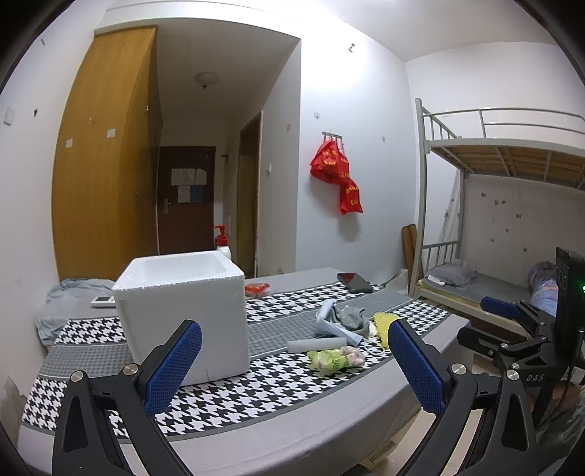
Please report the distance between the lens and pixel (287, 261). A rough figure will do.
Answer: Approximately 185 cm
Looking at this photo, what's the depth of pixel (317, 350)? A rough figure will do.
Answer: Approximately 38 cm
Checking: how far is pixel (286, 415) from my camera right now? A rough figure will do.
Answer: Approximately 23 cm
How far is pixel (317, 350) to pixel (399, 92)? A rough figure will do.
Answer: Approximately 289 cm
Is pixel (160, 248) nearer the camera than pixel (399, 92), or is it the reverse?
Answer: Pixel (399, 92)
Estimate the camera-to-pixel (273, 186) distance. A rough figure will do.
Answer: Approximately 196 cm
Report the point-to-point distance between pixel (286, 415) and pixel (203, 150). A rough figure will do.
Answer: Approximately 416 cm
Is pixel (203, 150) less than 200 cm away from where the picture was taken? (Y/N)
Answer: N
